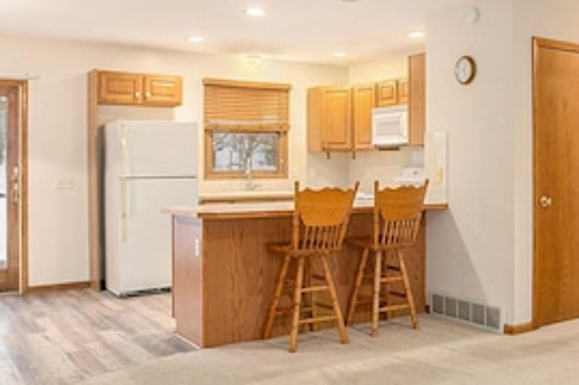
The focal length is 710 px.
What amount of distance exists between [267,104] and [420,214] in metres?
3.53

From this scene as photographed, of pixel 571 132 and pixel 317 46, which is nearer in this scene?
pixel 571 132

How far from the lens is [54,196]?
7274 mm

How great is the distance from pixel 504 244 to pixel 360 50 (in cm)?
330

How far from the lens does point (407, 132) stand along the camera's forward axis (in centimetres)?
682

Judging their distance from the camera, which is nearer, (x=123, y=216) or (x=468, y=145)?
(x=468, y=145)

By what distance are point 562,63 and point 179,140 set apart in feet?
12.0

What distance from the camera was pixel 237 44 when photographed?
23.9 feet

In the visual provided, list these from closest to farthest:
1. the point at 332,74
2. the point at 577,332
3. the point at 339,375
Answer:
the point at 339,375, the point at 577,332, the point at 332,74

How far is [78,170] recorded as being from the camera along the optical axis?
24.1ft

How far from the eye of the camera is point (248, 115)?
319 inches

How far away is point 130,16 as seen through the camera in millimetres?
6025

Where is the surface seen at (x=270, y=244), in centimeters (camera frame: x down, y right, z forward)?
(35, -11, 497)

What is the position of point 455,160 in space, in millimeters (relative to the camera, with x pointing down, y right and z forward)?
(-249, 1278, 5316)

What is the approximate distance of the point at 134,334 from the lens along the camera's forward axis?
5313 mm

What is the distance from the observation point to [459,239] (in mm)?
5264

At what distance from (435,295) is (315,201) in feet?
5.17

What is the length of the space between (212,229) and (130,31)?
2693mm

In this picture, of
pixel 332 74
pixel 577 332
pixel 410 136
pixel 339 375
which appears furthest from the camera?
pixel 332 74

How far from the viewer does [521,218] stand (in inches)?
189

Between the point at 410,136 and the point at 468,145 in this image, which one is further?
the point at 410,136

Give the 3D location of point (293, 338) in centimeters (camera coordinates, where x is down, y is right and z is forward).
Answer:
(92, 5, 459)

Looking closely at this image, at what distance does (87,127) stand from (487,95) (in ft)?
13.5
